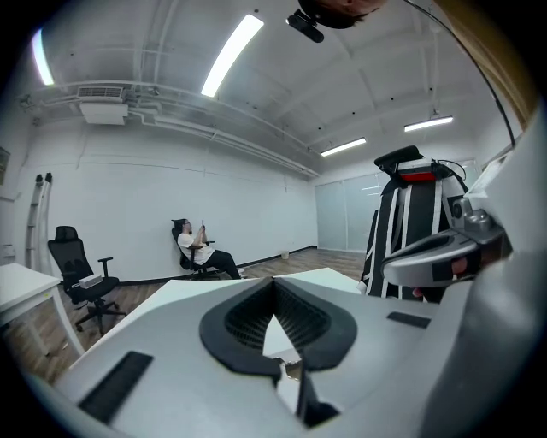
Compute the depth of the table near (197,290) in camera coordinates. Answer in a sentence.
It's roughly 0.48 m from the lens.
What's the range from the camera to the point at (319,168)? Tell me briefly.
Looks like 4.27 m.
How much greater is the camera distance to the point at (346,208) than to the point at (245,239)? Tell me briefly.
By about 0.79 m.
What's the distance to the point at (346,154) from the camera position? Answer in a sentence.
The depth is 3.53 m.
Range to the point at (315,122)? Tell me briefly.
Around 2.84 m.
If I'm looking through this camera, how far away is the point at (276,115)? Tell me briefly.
About 2.63 m.
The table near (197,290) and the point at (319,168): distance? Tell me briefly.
Just about 4.77 m.
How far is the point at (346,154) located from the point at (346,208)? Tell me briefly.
Roughly 1.73 m in a straight line.
